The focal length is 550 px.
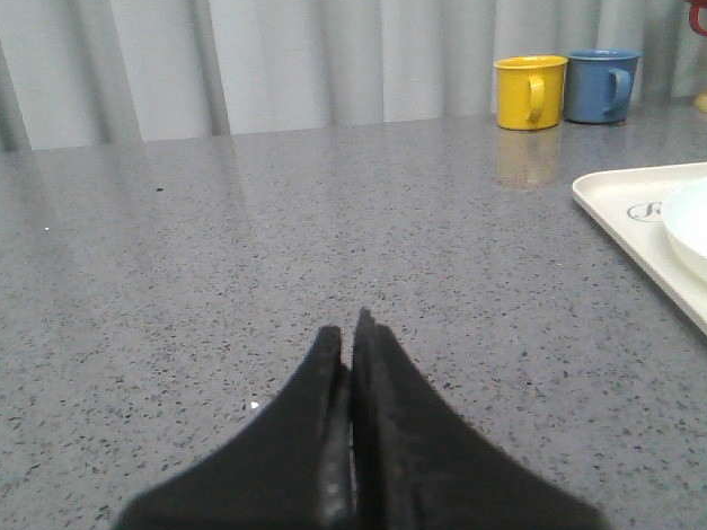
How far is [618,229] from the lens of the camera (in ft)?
1.07

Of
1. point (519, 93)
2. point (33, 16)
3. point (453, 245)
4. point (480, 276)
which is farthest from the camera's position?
point (33, 16)

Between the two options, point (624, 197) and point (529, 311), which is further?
point (624, 197)

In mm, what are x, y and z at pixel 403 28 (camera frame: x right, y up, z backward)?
(59, 279, -644)

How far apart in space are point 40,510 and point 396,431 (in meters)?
0.17

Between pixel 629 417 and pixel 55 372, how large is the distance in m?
0.25

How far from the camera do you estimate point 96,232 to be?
432 millimetres

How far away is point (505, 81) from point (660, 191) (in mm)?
246

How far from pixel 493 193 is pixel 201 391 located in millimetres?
280

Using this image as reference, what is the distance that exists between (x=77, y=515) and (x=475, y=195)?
334mm

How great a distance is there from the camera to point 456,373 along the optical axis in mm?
238

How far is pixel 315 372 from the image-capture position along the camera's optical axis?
9.9cm

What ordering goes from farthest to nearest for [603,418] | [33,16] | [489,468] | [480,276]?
[33,16] > [480,276] > [603,418] > [489,468]

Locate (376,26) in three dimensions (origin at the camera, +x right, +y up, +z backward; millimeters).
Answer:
(27, 285, -651)

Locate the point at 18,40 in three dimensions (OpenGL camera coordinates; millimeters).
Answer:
(-397, 267, -652)

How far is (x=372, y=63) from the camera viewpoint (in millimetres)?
674

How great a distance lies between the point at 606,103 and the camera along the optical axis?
573 mm

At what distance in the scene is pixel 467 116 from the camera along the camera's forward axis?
2.257 feet

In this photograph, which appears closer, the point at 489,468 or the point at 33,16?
the point at 489,468

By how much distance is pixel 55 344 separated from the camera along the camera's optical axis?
292 millimetres

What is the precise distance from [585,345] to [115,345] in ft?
0.74

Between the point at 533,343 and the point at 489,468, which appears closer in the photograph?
the point at 489,468

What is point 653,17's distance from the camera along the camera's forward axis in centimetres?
64.9
